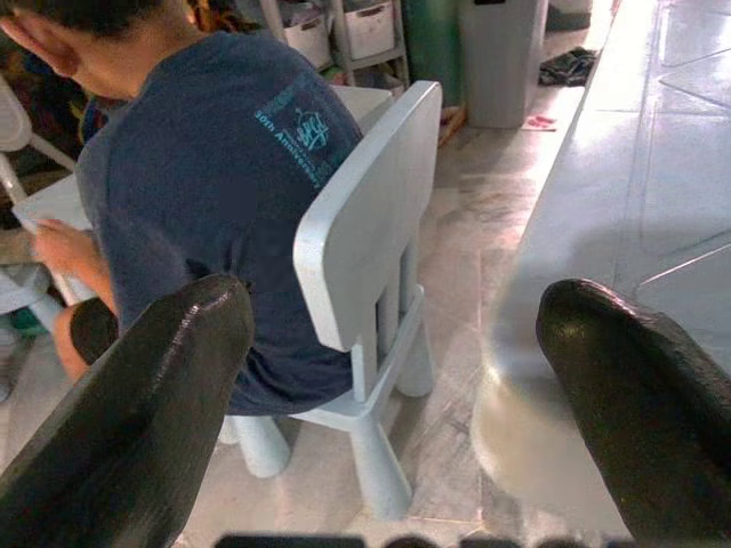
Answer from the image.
In this image, the depth of the spot at pixel (628, 506) is roughly 7.4 centimetres.
In this image, the depth of the spot at pixel (379, 411) is roughly 67.2 centimetres.
In this image, the depth of the small white chair at (367, 217) is roughly 47.8 centimetres.
In this image, the depth of the spot at pixel (589, 328) is roughly 8.5 centimetres.
In this image, the depth of the spot at pixel (152, 87) is roughly 44.1 centimetres.
In this image, the depth of the spot at pixel (539, 280) is roughly 12.8 centimetres.
